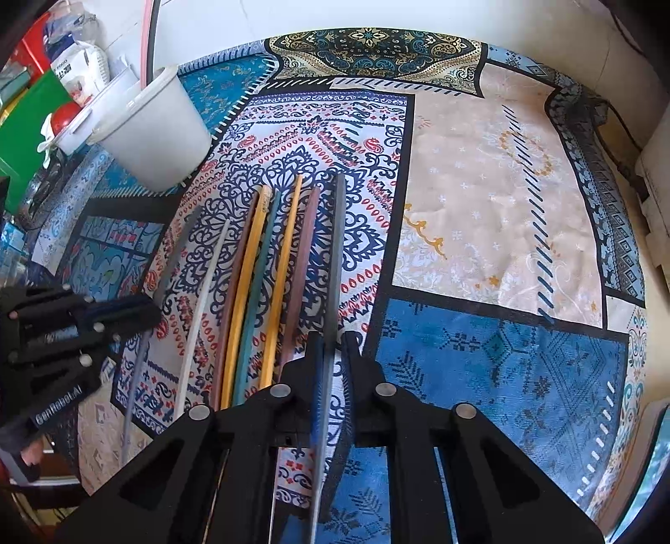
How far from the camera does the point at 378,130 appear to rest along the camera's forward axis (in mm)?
180

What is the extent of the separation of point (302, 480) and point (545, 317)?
0.166 metres

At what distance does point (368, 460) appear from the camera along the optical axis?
105 mm

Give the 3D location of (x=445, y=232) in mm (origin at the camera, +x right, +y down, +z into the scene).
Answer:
(70, -26, 141)

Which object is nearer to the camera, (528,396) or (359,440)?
(359,440)

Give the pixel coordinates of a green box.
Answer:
(29, 121)

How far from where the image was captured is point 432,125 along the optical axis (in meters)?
0.175

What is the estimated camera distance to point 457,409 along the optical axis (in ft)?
0.216

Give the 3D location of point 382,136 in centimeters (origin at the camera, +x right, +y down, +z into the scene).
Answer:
(4.3, -10.9, 17.7)

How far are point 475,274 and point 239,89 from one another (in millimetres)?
321

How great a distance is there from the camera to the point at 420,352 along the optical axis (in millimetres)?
121

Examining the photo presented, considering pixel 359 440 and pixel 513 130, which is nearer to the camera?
pixel 359 440

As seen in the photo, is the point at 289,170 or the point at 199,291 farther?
the point at 289,170

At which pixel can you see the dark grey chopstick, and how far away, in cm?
[337, 251], 14.3 cm

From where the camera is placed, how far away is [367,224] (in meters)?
0.151

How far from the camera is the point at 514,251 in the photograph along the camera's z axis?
0.129m

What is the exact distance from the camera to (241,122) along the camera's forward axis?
0.695ft

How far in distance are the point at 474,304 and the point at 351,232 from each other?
0.081 m

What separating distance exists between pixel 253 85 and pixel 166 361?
30.4cm
